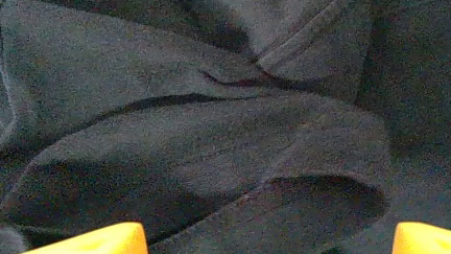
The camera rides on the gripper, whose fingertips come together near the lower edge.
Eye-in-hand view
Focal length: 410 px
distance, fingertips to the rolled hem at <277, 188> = 3.1 centimeters
